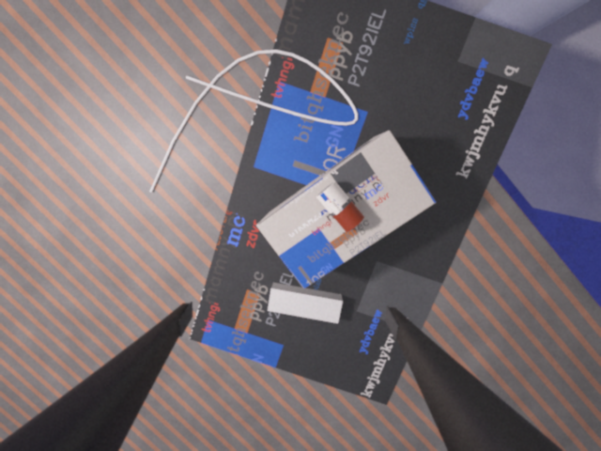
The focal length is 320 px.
From fingertips to the block at pixel [305, 303], what's the distance?
(A) 0.167 meters
(B) 0.312 meters
(C) 0.089 meters
Answer: (B) 0.312 meters
how much do we translate the arm in the plane at right angles to the fingers to target the box at pixel [368, 188]
(A) 0.084 meters left; 0.029 meters up
(B) 0.084 meters right; 0.029 meters down
(C) 0.084 meters right; 0.029 meters up
(D) 0.084 meters left; 0.029 meters down
Answer: (C) 0.084 meters right; 0.029 meters up
Which is nearer to the fingertips of the gripper, the battery at pixel [340, 207] or the spot at [172, 93]?
(A) the spot at [172, 93]
(B) the battery at pixel [340, 207]
Answer: (B) the battery at pixel [340, 207]
With a tolerance of 0.02 meters, is the gripper pointed at the spot at [319, 221]?
(A) Yes
(B) No
Answer: (B) No
Relative move from jaws to the spot at [154, 53]?
(A) 0.185 meters right; 0.193 meters up; 0.337 meters forward
(B) 0.185 meters left; 0.193 meters up; 0.337 meters forward
(C) 0.185 meters right; 0.193 meters down; 0.337 meters forward
(D) 0.185 meters left; 0.193 meters down; 0.337 meters forward
Answer: (B) 0.185 meters left; 0.193 meters up; 0.337 meters forward
how far till the fingertips are even with the box at pixel [368, 188]
(A) 0.420 meters
(B) 0.101 meters
(C) 0.206 meters
Answer: (C) 0.206 meters
